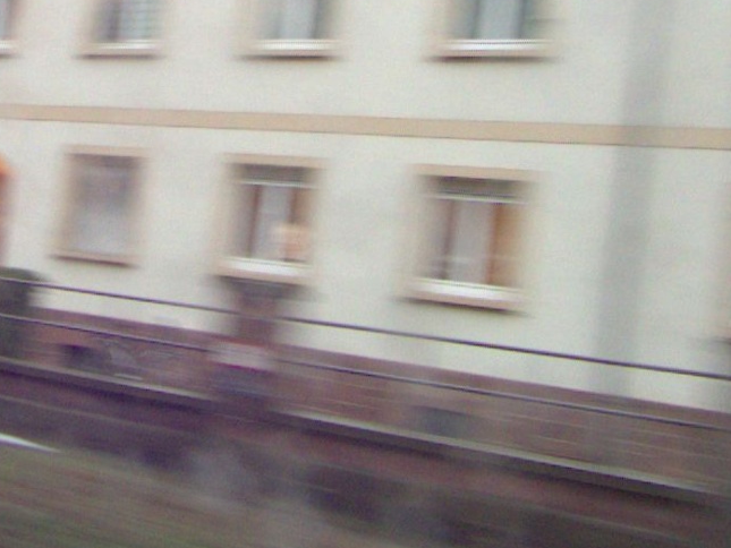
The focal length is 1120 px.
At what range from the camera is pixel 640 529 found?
25.8 ft

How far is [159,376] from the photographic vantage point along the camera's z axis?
51.8 ft

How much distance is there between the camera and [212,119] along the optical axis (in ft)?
52.2

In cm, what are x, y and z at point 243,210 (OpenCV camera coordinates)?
(-173, -88, 1586)

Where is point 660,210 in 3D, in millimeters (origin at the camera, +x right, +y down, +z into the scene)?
(3264, -706, 14003)

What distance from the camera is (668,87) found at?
554 inches

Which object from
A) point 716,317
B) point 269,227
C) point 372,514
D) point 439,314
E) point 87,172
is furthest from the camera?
point 87,172

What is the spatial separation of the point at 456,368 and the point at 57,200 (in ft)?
21.4

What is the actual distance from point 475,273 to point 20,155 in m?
7.26

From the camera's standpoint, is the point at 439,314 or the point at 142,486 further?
the point at 439,314

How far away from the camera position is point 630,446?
45.3ft

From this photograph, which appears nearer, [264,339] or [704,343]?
[264,339]

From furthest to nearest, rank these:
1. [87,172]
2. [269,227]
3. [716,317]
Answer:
1. [87,172]
2. [269,227]
3. [716,317]

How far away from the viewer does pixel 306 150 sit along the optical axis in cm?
1540

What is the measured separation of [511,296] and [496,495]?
21.6 feet

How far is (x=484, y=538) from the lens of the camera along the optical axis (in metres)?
8.09

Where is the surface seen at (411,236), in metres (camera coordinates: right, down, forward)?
(0.54, -0.48, 14.87)

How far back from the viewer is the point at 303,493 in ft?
28.1

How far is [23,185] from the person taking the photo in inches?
665

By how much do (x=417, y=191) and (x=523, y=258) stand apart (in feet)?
5.11

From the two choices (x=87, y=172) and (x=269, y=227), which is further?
(x=87, y=172)

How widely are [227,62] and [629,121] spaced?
5.38 meters

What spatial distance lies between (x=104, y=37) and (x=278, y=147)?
3520 millimetres
